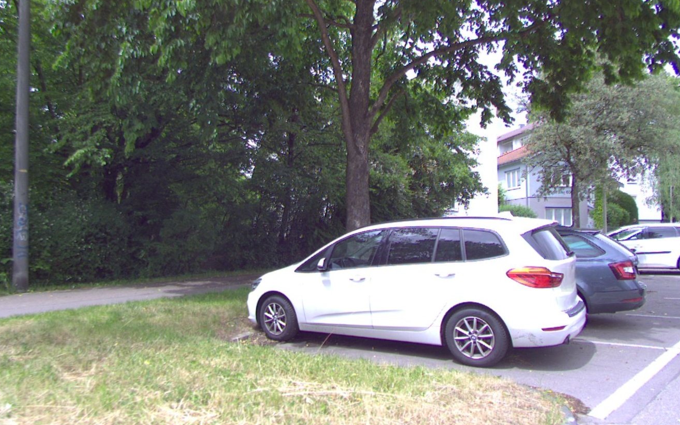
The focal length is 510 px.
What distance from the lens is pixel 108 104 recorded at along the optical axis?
12545mm

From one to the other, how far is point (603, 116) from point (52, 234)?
63.7 feet

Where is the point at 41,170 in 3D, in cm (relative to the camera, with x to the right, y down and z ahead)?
(-824, -114, 1329)

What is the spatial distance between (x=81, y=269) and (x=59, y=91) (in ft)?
14.9

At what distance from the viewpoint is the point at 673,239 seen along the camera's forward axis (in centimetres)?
1591

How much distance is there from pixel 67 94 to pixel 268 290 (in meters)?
9.00

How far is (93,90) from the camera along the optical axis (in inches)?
352

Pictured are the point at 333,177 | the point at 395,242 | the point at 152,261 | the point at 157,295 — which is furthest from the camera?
the point at 333,177

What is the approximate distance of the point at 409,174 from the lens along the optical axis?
71.3 feet

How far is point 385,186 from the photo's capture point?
63.5 ft

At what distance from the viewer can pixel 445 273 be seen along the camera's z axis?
600cm

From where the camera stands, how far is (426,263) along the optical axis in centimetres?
617

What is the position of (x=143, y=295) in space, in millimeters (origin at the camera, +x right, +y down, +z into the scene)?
(-4086, 1658, 10253)

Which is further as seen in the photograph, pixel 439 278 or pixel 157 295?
pixel 157 295

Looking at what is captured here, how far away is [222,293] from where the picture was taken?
9.78 meters

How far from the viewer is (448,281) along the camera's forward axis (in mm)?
5974

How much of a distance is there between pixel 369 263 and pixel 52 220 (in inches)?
375

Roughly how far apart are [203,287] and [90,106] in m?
5.58

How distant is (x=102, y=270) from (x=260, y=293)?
9865 millimetres

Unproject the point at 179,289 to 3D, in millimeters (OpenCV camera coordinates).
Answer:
(-3551, 1653, 11007)

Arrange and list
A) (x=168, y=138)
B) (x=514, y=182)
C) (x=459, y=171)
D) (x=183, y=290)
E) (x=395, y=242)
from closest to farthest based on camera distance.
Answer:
(x=395, y=242) < (x=183, y=290) < (x=168, y=138) < (x=459, y=171) < (x=514, y=182)

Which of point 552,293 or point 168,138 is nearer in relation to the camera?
point 552,293
